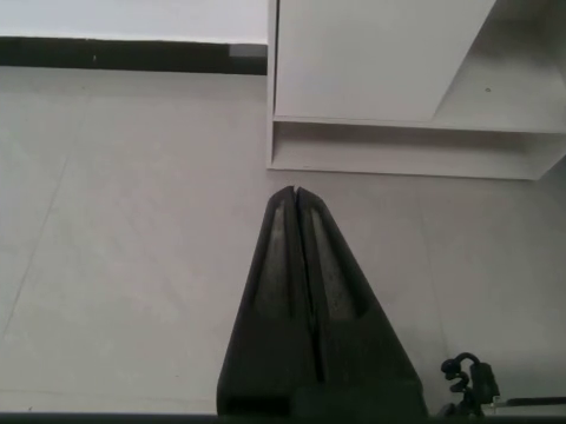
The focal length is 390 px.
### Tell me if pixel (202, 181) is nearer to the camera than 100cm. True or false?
true

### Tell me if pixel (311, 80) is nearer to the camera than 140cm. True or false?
true

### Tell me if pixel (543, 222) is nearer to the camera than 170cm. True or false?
true

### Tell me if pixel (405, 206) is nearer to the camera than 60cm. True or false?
false

